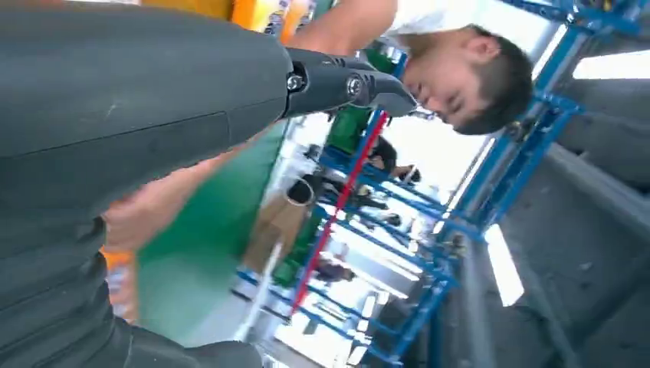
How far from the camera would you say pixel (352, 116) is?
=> 254.1cm.
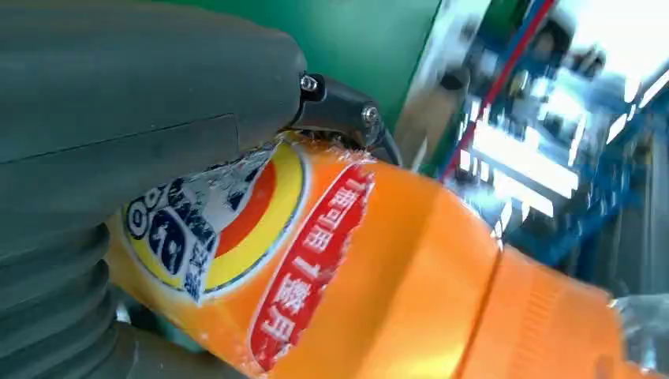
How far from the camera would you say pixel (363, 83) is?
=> 67.8cm.
